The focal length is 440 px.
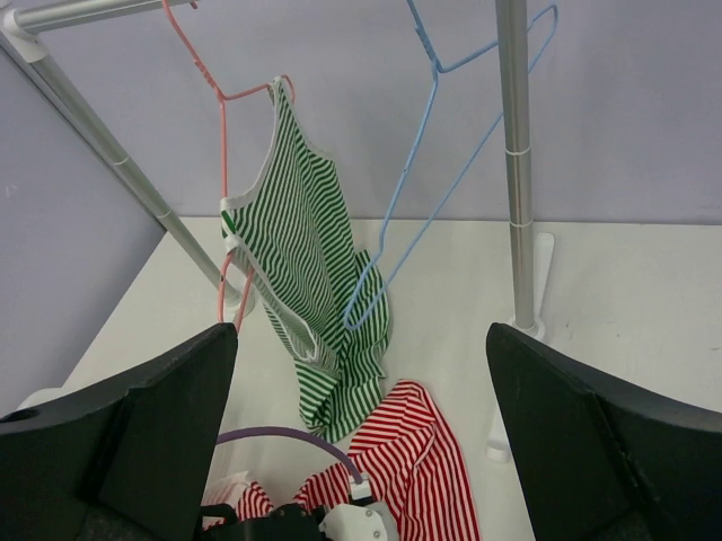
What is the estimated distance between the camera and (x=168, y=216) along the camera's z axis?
0.639m

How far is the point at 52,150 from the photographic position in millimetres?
826

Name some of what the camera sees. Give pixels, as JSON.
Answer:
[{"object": "pink hanger", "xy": [223, 144]}, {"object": "empty blue hanger", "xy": [434, 186]}]

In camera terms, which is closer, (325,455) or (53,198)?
(325,455)

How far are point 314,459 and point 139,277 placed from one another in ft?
1.986

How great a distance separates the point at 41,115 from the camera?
80.4 centimetres

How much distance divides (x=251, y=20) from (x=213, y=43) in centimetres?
8.0

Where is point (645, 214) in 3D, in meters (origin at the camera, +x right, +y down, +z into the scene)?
(0.443, -0.096, 0.691)

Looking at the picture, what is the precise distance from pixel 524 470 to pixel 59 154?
100.0 centimetres

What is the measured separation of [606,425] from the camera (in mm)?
77

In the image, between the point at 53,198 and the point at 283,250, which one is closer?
the point at 283,250

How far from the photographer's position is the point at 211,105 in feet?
2.456

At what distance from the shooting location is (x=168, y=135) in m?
0.840

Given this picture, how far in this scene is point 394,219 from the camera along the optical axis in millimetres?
861

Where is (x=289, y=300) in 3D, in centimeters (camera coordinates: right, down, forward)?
(-8.7, 2.9, 50.5)

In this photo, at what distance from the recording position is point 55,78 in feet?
1.547

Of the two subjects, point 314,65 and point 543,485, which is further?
point 314,65

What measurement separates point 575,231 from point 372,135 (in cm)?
37.0
